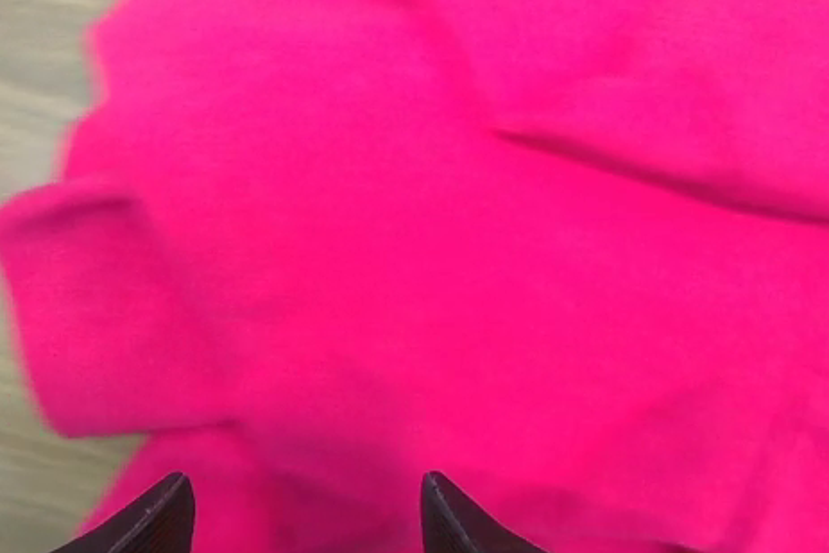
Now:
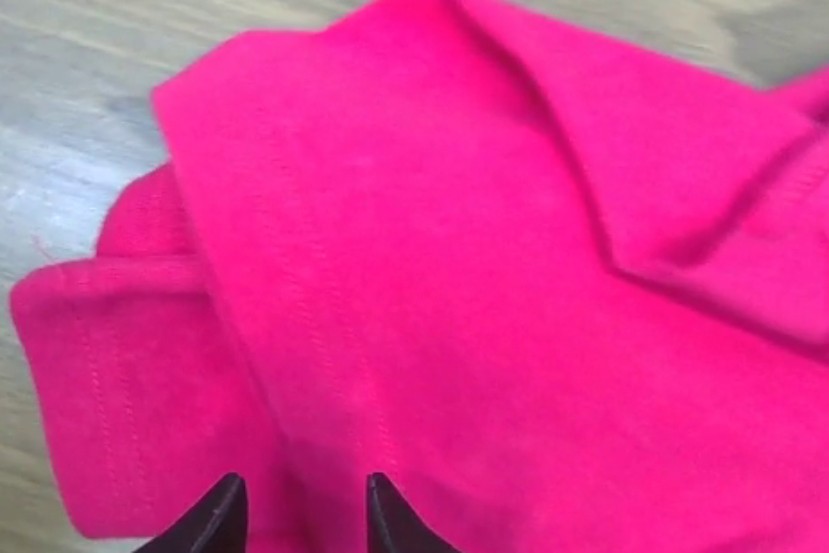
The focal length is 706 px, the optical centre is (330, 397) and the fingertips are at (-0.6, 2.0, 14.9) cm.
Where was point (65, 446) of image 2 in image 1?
[36, 354]
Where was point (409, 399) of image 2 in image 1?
[321, 279]
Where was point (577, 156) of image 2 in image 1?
[448, 27]
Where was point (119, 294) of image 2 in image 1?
[70, 212]
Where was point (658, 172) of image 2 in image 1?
[523, 31]
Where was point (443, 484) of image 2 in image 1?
[359, 366]
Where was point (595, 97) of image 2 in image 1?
out of view
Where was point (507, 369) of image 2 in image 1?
[406, 243]
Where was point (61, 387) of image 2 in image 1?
[31, 302]
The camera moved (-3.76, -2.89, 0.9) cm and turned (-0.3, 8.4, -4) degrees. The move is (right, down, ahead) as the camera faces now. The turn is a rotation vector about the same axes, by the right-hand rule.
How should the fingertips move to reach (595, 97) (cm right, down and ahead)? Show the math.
In image 1: out of view, so can't triangulate
Estimated depth ≈ 14.1 cm
Right of the camera = (x − centre x) × depth / focal length = (595 − 330) × 14.1 / 706 = 5.3 cm
Down from the camera = (y − centre y) × depth / focal length = (97 − 397) × 14.1 / 706 = -6.0 cm
From the fingertips = (right, down, depth) − fingertips = (5.3, -6.0, 14.1) − (-0.6, 2.0, 14.9) = (5.9, -8.0, -0.8) cm
Between the fingers? no
